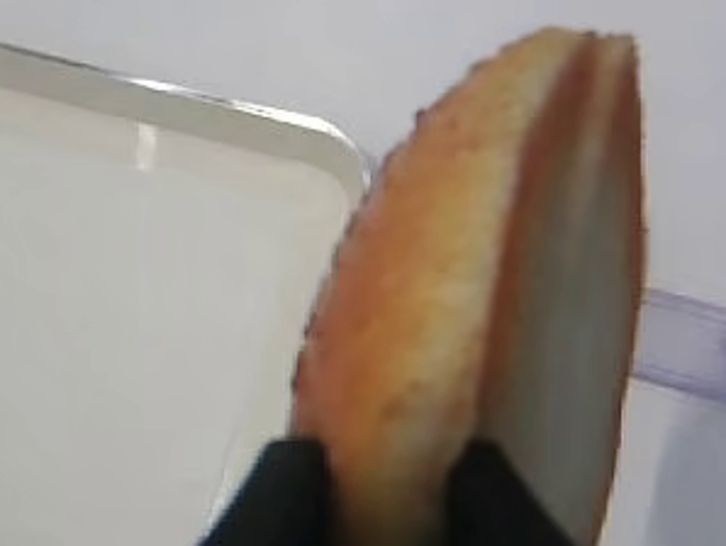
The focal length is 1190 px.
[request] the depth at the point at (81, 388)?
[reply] approx. 17.7 inches
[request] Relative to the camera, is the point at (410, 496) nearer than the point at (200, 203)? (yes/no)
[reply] yes
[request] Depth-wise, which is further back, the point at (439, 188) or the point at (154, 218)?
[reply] the point at (154, 218)
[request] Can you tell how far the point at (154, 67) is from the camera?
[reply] approx. 18.9 inches
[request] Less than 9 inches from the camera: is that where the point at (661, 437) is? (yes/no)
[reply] no
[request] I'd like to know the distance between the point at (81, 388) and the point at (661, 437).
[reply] approx. 8.4 inches
